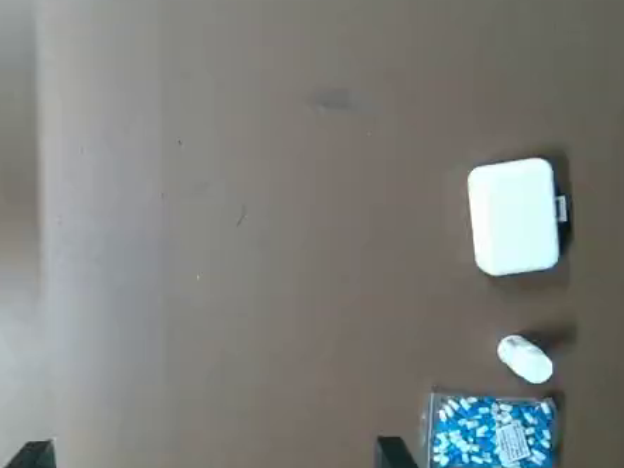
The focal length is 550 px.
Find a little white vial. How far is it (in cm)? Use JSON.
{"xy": [526, 358], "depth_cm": 52.6}
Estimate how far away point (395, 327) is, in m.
0.57
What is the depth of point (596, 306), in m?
0.56
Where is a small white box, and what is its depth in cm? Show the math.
Pixel: (513, 216)
Opposite edges: (509, 163), (519, 272)
Apparent span = √((519 - 509)² + (272 - 163)²) = 109 px
Actual span ≈ 10.5 cm
Depth = focal length · actual span / apparent span = 550 · 10.5 / 109 = 53.0 cm
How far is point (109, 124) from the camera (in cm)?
55.8
